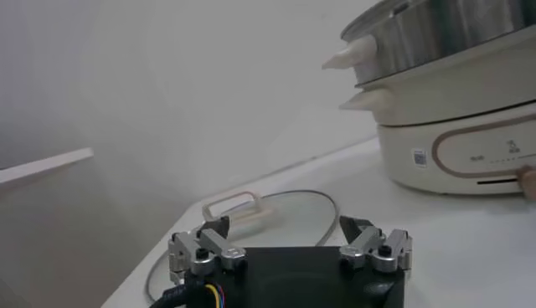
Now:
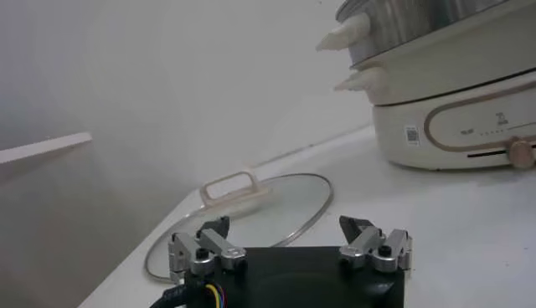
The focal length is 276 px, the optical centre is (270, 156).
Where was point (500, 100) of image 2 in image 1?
[511, 128]
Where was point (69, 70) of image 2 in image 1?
[70, 83]
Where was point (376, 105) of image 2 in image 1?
[382, 125]
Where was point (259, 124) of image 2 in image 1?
[261, 137]
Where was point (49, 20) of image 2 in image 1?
[52, 34]
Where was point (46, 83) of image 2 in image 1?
[47, 96]
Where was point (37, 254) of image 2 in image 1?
[35, 268]
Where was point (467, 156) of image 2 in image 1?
[477, 182]
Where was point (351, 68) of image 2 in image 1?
[357, 86]
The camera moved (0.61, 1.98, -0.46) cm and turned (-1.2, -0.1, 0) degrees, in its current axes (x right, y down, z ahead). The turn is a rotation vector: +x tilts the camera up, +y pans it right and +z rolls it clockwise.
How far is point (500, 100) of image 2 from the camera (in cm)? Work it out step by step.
In image 1: (511, 128)
Lens distortion: small
Without the rotation = (511, 128) rotated by (1.2, 0.1, 0) degrees = (512, 122)
Disparity in y = 122 - 100 = 22 px
Pixels from centre = 122 - 156 = -34 px
Depth = (focal length * move down - pixels from centre * move ahead) / disparity = (276 * 1.98 - (-34) * (-0.46)) / 22 = (546.48 - 15.64) / 22 = 530.84 / 22 = 24.1 cm
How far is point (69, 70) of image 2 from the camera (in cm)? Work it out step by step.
In image 1: (70, 83)
Lens distortion: small
Without the rotation = (70, 83) rotated by (1.2, 0.1, 0) degrees = (70, 77)
Disparity in y = 77 - 70 = 7 px, too small to triangulate
Depth: about 71.7 cm
